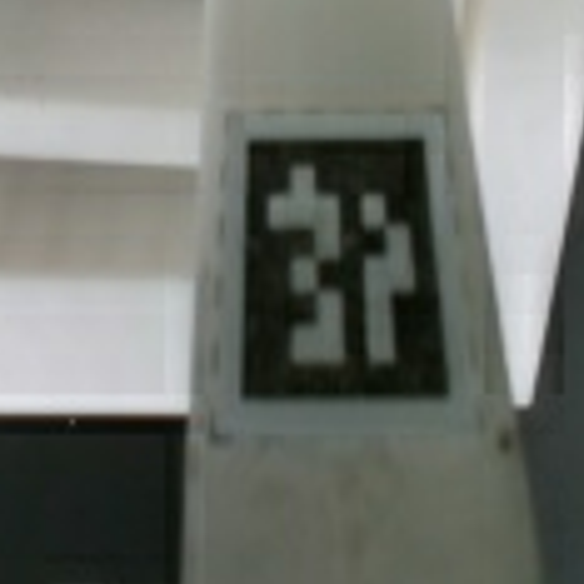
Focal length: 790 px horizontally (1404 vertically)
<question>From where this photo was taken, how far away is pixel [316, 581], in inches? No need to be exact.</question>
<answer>3 inches.</answer>
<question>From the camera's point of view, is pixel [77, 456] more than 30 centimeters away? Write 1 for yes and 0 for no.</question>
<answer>0</answer>
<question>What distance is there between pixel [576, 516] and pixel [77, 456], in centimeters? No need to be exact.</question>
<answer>14 centimeters.</answer>
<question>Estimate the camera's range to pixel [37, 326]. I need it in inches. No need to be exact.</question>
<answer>6 inches.</answer>
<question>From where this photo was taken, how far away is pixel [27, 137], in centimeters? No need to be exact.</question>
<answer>15 centimeters.</answer>
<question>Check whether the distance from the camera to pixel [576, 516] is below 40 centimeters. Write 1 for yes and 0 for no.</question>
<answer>1</answer>
